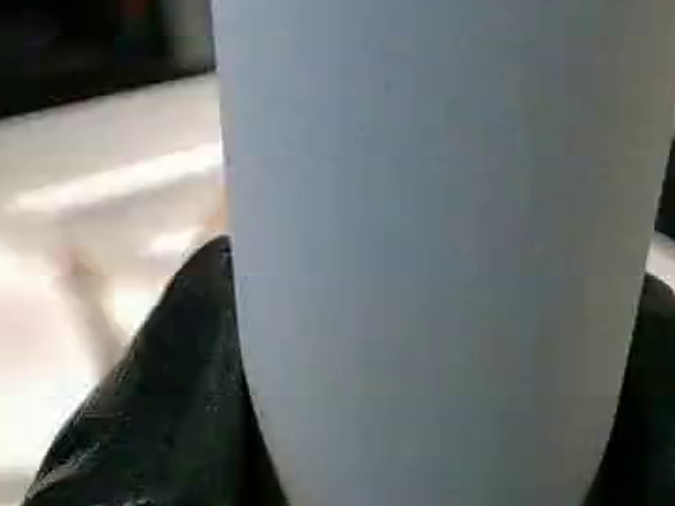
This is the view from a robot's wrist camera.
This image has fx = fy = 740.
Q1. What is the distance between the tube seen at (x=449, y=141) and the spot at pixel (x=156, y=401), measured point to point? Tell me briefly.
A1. Somewhere around 0.03 meters.

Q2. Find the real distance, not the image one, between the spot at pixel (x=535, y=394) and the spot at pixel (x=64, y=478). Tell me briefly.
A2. Roughly 0.04 meters.

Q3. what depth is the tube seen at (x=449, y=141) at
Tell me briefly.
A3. Approximately 0.05 meters.

